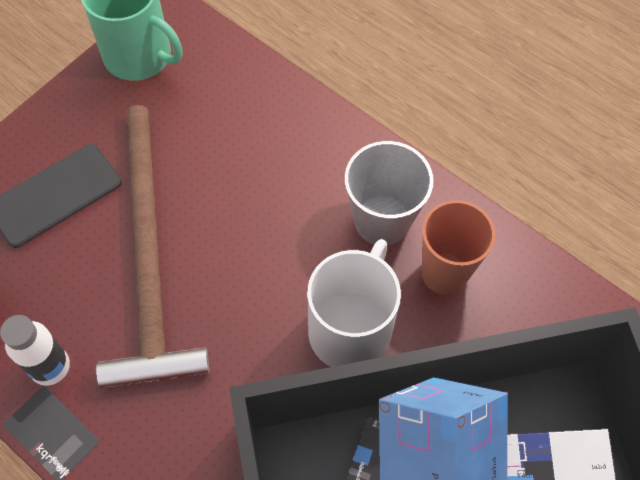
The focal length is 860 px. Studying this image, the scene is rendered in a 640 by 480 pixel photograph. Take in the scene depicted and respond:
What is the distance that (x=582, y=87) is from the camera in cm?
201.0

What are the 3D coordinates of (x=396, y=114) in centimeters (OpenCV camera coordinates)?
(17.6, -28.9, 197.3)

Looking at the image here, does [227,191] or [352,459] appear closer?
[352,459]

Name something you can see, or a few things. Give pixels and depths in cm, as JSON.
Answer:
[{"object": "mug", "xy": [352, 306], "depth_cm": 91.5}, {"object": "card", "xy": [51, 433], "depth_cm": 85.7}]

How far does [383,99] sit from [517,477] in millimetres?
1382

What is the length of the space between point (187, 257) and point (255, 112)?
0.203 meters

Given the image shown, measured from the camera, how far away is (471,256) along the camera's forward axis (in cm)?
91.0

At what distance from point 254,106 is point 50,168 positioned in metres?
0.248

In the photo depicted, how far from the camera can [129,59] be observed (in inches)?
39.74

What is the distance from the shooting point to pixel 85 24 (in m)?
2.082

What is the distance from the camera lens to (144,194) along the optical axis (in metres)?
0.949

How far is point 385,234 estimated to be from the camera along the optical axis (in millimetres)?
913

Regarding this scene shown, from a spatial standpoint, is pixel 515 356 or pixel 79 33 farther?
pixel 79 33

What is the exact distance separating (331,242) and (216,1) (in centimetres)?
133.2

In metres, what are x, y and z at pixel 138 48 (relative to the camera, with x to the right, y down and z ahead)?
(-0.211, -0.223, 0.996)

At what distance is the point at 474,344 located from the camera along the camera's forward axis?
0.776 metres

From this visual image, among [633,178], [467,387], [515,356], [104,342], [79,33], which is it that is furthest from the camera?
[79,33]

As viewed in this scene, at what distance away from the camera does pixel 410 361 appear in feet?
2.520
